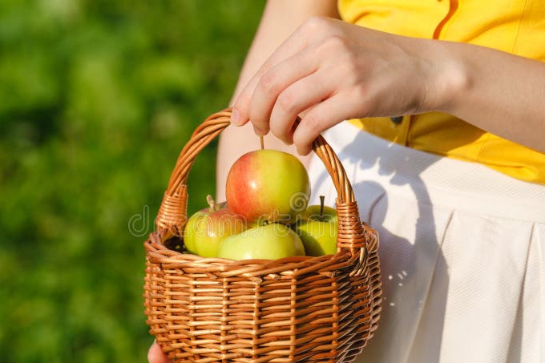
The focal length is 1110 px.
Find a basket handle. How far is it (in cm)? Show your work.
Location: (210, 132)
Edges: (171, 172), (356, 203)
Apparent size = sqrt((356 - 171)^2 + (203 - 172)^2) = 188 px
Physical size ≈ 15.8 cm
Depth = focal length * physical size / apparent size = 1110 * 15.8 / 188 = 93.3 cm
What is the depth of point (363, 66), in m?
0.83
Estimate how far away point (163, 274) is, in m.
0.91
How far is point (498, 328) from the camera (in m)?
0.94
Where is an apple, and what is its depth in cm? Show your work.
Location: (262, 244)
Edges: (218, 248), (300, 239)
Apparent size = sqrt((300 - 218)^2 + (248 - 239)^2) = 82 px
Physical size ≈ 6.7 cm
Depth = focal length * physical size / apparent size = 1110 * 6.7 / 82 = 90.7 cm
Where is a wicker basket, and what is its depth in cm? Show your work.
Location: (260, 294)
Edges: (147, 270), (377, 318)
Apparent size = sqrt((377 - 147)^2 + (318 - 270)^2) = 235 px
Physical size ≈ 18.7 cm
Depth = focal length * physical size / apparent size = 1110 * 18.7 / 235 = 88.3 cm
